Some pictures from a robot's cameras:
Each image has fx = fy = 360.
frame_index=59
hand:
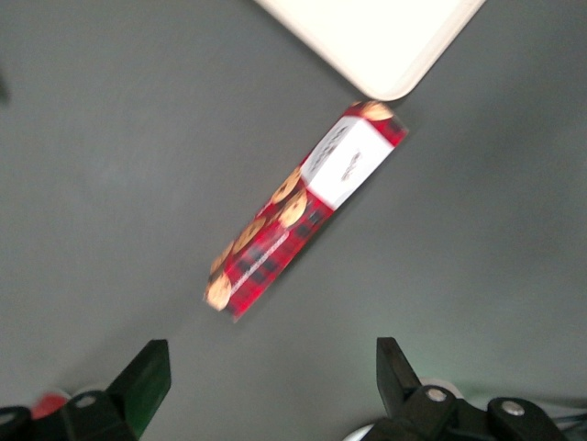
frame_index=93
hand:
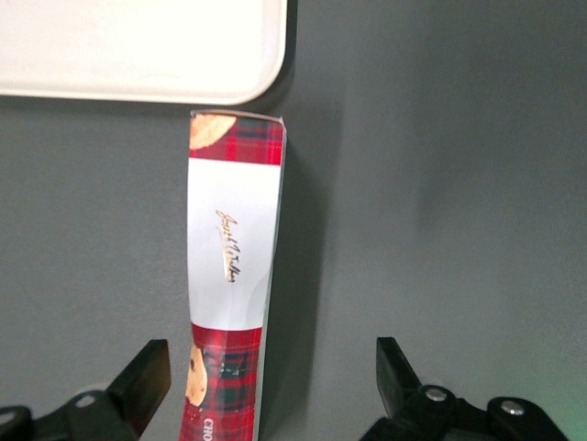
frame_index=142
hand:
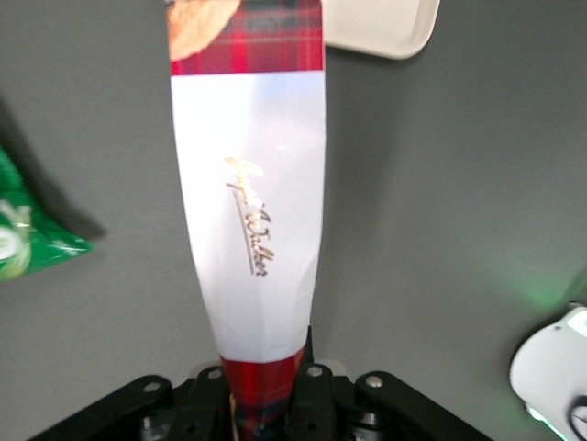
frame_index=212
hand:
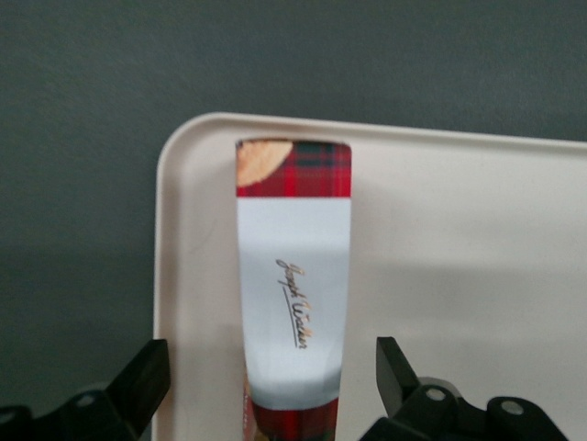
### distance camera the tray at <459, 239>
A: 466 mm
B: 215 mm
B

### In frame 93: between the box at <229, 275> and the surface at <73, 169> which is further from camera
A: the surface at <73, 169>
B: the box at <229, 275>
A

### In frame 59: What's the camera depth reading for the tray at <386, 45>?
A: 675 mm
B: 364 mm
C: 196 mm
B

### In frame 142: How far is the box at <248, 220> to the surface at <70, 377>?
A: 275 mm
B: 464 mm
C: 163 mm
B

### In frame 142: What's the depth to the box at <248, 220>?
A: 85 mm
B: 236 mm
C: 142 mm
A

